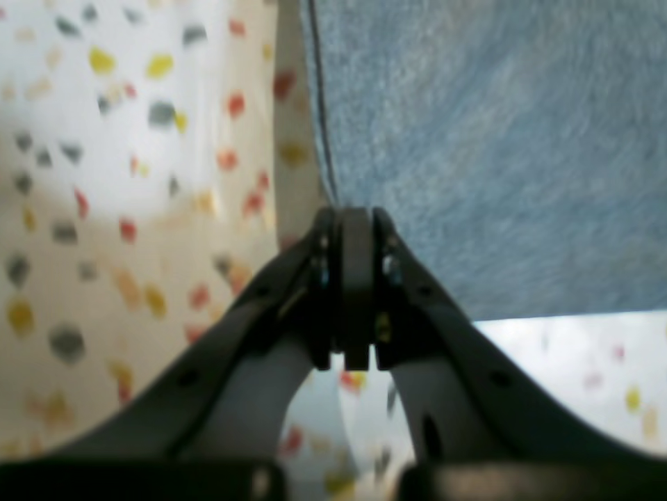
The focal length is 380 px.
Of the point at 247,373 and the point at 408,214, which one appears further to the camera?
the point at 408,214

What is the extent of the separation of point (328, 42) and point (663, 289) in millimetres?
180

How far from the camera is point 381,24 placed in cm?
16.0

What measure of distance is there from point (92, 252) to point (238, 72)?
4.06 inches

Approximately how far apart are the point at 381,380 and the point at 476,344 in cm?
10.4

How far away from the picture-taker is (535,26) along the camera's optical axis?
0.161 metres

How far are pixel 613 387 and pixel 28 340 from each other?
10.25 inches

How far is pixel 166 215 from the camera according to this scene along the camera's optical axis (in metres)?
0.170

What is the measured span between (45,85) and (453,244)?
194 mm

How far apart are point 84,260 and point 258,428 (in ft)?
0.447

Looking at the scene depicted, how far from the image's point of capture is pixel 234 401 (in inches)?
2.53

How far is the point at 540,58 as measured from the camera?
0.528 ft

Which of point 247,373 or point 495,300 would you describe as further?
point 495,300

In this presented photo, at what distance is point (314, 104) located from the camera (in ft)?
0.526

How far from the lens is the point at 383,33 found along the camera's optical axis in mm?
159

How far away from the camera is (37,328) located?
0.168 meters

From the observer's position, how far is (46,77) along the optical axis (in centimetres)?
17.4

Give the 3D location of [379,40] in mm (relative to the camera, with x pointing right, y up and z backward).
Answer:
(19, 88, -158)

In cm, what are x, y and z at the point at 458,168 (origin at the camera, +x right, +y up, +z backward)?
(5.3, 3.4, -15.7)

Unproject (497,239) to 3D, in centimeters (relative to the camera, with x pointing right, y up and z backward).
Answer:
(7.0, 0.5, -15.8)
